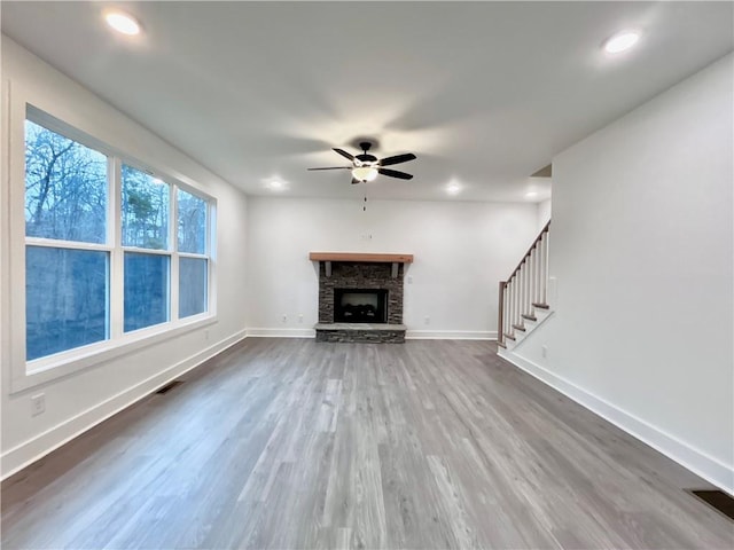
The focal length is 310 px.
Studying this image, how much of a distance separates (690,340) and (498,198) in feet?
13.2

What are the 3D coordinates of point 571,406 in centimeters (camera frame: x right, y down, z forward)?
(200, 128, 298)

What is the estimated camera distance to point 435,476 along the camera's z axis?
1.90 meters

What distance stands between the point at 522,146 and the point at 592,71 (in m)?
1.24

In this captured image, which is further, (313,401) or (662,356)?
(313,401)

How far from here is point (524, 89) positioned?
226cm

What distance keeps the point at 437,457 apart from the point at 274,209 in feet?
16.5

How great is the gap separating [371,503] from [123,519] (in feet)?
4.10

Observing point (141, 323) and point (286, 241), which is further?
point (286, 241)

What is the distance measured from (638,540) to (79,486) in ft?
9.75

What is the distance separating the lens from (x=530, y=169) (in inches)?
158

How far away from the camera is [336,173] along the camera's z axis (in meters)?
4.26

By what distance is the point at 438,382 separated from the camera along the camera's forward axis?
356 centimetres

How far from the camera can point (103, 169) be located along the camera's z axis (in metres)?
2.66

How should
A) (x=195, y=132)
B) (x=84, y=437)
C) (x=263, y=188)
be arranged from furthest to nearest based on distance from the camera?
1. (x=263, y=188)
2. (x=195, y=132)
3. (x=84, y=437)

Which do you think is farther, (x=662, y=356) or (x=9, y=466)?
(x=662, y=356)

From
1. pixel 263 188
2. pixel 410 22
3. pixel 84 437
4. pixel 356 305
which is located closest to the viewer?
pixel 410 22

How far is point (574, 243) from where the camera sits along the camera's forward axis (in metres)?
3.25

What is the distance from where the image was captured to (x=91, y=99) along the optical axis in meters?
2.40

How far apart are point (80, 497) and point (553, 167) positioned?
4927 millimetres

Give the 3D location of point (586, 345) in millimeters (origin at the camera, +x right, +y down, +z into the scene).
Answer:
(2177, 699, 3023)

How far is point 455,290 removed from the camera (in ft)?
19.5

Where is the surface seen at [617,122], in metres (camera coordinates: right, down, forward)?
(2.22, -1.36, 2.70)
